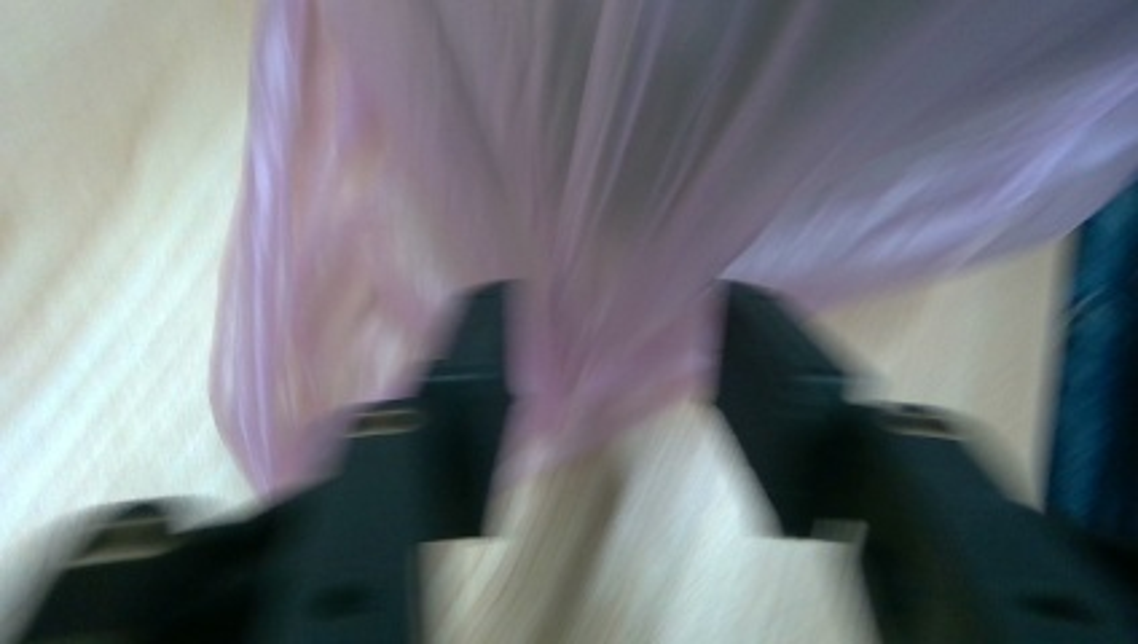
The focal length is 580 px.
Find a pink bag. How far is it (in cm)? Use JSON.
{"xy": [591, 269], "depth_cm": 13.5}
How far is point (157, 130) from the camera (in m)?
0.154
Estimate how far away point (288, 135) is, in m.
0.156
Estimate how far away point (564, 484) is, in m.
0.131
